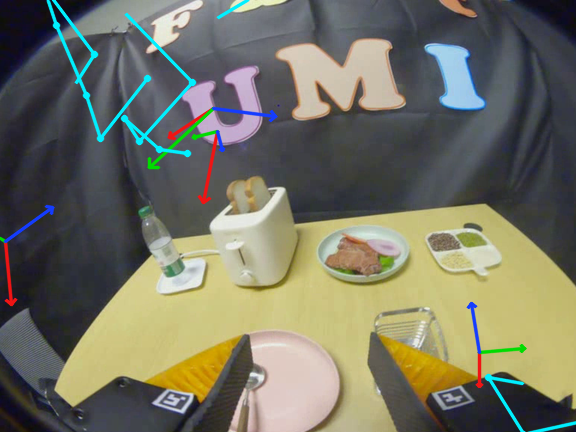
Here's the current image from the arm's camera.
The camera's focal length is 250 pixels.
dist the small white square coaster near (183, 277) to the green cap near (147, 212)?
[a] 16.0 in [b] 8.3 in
b
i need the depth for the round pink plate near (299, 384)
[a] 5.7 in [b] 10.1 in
b
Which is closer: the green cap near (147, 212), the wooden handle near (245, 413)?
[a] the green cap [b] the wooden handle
b
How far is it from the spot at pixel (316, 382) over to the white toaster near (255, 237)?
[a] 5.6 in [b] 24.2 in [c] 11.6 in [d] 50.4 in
c
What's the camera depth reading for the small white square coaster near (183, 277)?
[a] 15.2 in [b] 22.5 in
b
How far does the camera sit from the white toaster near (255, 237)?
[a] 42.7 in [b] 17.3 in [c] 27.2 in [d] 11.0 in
b
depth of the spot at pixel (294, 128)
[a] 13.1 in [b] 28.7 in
b
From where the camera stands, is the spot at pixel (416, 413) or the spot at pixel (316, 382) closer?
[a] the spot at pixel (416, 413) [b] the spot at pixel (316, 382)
a
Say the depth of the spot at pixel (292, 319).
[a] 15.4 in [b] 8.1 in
a
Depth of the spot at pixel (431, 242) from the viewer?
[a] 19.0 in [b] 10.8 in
a
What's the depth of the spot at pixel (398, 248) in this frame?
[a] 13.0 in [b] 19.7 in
b
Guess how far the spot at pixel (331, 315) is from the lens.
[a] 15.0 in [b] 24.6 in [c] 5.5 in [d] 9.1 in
a
